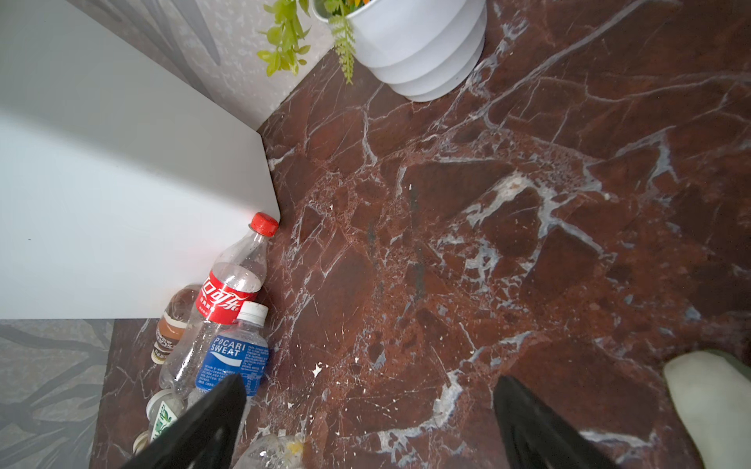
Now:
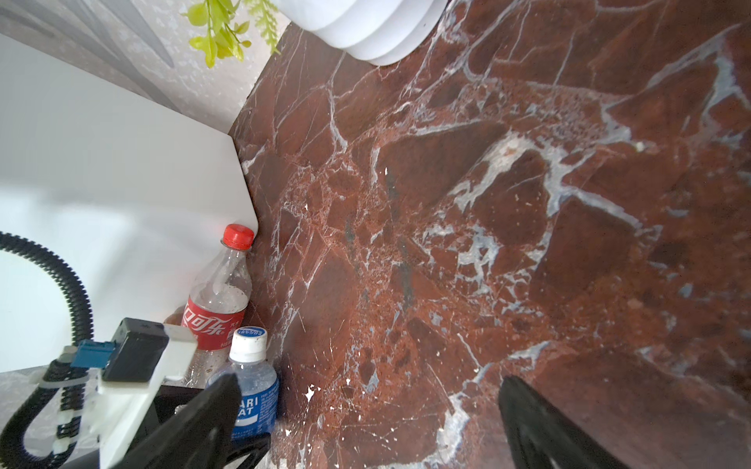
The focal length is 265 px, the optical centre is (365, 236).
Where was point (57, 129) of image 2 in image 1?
[128, 105]
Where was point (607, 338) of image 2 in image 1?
[573, 330]
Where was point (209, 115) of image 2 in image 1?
[241, 111]
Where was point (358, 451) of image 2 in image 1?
[360, 420]
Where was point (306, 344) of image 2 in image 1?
[318, 326]
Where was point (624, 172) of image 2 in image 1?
[594, 213]
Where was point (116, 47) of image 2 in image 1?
[173, 40]
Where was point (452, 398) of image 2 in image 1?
[450, 374]
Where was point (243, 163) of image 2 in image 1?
[270, 160]
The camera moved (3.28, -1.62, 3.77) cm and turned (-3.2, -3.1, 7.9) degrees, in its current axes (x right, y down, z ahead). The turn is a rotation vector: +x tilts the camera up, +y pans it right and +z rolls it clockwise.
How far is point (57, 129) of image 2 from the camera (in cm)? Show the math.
Same point in image 1: (128, 105)
Lens distortion: small
Corrected for the turn = (128, 105) rotated by (3.2, 3.1, -7.9) degrees = (131, 125)
Parallax in x = 131 - 57 = 74 px
Pixels from centre = 131 - 365 = -234 px
Depth = (focal length × move right - pixels from centre × move ahead) / parallax = (265 × 3.28 - (-234) × 3.77) / 74 = (869.2 - (-882.18)) / 74 = 1751.38 / 74 = 23.7 cm
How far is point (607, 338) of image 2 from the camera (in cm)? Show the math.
Same point in image 1: (573, 330)
Lens distortion: small
Corrected for the turn = (573, 330) rotated by (3.2, 3.1, -7.9) degrees = (604, 287)
Parallax in y = 287 - 338 = -51 px
Pixels from centre = 287 - 236 = 51 px
Depth = (focal length × move down - pixels from centre × move ahead) / parallax = (265 × (-1.62) - 51 × 3.77) / (-51) = (-429.3 - 192.27) / (-51) = -621.57 / (-51) = 12.2 cm
